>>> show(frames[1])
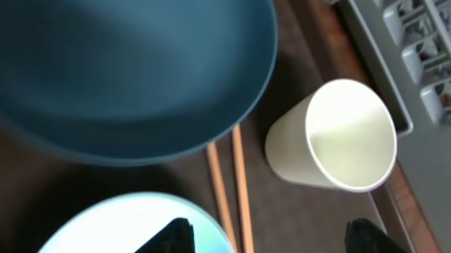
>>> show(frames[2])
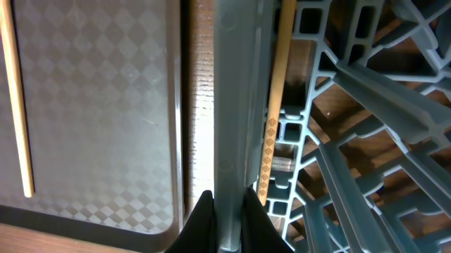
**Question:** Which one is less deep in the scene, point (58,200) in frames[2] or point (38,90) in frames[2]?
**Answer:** It looks like point (38,90) in frames[2] is nearer.

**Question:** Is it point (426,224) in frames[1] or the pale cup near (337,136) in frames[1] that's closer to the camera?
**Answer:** the pale cup near (337,136) in frames[1]

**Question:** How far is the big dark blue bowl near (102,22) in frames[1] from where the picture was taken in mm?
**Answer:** About 271 millimeters from the camera.

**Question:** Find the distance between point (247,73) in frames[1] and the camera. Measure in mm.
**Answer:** Its depth is about 262 millimeters.

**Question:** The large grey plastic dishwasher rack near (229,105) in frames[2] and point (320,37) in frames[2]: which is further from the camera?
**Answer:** I think point (320,37) in frames[2].

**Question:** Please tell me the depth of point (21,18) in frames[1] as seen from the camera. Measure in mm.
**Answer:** 249 millimeters or so.

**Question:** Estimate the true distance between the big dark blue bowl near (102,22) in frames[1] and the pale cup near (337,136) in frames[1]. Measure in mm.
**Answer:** approx 197 millimeters

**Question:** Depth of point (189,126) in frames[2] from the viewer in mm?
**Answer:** Roughly 177 millimeters.

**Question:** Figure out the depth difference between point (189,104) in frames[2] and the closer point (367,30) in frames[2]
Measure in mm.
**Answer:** Point (189,104) in frames[2] sits 48 millimeters further back.

